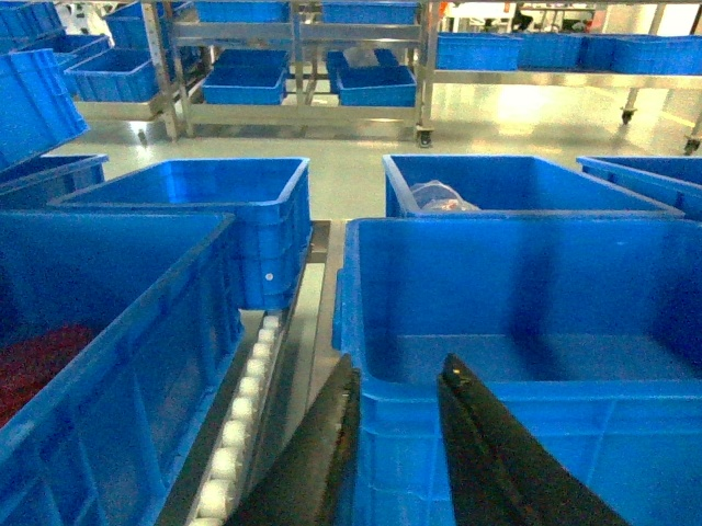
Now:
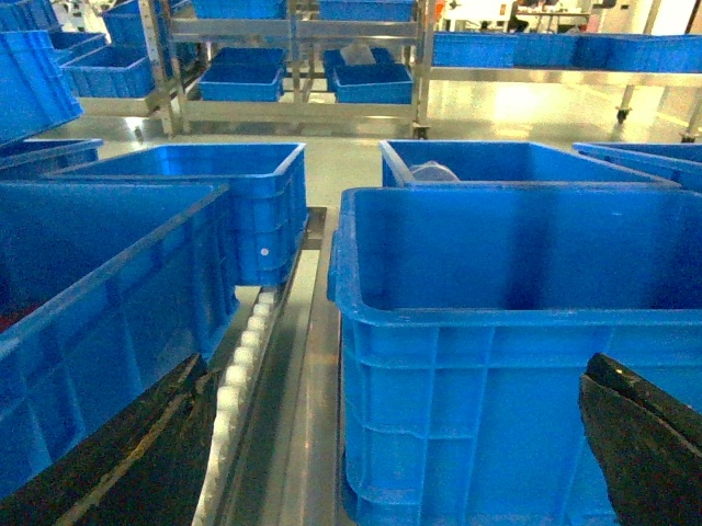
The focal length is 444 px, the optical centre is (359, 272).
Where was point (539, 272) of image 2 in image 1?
[542, 299]
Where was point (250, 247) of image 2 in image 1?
[255, 272]
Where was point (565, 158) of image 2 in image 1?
[569, 176]
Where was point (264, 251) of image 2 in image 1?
[269, 276]
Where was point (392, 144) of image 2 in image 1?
[395, 159]
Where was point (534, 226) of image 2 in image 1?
[537, 255]
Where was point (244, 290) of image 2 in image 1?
[248, 315]
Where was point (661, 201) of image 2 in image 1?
[664, 230]
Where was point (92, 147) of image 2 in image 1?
[98, 163]
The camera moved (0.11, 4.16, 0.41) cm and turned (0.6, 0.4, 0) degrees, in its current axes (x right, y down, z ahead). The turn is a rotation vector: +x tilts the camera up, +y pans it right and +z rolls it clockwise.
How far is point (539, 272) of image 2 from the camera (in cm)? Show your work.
Match in image 1: (542, 299)
Lens distortion: small
With the camera's turn undone = (542, 299) rotated by (-0.6, -0.4, 0) degrees = (539, 304)
Parallax in y = 304 - 272 = 32 px
Pixels from centre = 304 - 272 = 32 px
Depth = (focal length * move down - pixels from centre * move ahead) / parallax = (444 * 4.16 - 32 * 0.41) / 32 = (1847.04 - 13.12) / 32 = 1833.92 / 32 = 57.3 cm
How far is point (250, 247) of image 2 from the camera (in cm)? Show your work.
Match in image 1: (255, 272)
Lens distortion: small
With the camera's turn undone = (255, 272) rotated by (-0.6, -0.4, 0) degrees = (252, 277)
Parallax in y = 277 - 247 = 30 px
Pixels from centre = 277 - 272 = 5 px
Depth = (focal length * move down - pixels from centre * move ahead) / parallax = (444 * 4.16 - 5 * 0.41) / 30 = (1847.04 - 2.05) / 30 = 1844.99 / 30 = 61.5 cm
